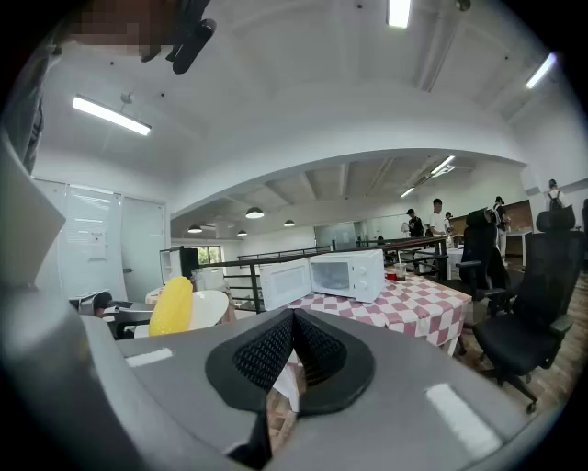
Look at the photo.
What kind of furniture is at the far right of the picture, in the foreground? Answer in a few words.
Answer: A black office chair
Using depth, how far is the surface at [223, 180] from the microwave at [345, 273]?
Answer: 88.3 inches.
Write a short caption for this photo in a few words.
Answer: Gripper's view of a microwave in a workspace
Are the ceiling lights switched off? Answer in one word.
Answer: No
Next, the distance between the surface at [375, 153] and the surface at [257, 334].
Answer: 82.9 inches.
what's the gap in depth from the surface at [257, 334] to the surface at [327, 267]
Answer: 31.3 inches.
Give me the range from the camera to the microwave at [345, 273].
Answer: 30.7 inches.
